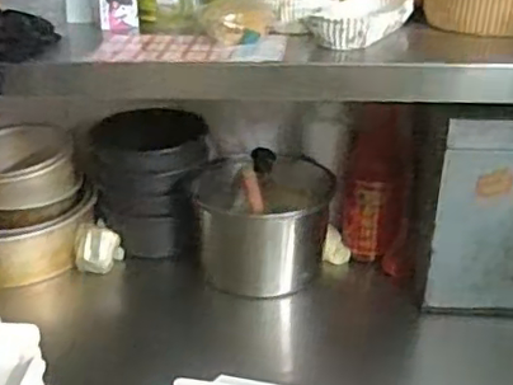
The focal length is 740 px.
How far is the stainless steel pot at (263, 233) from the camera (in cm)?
102.3
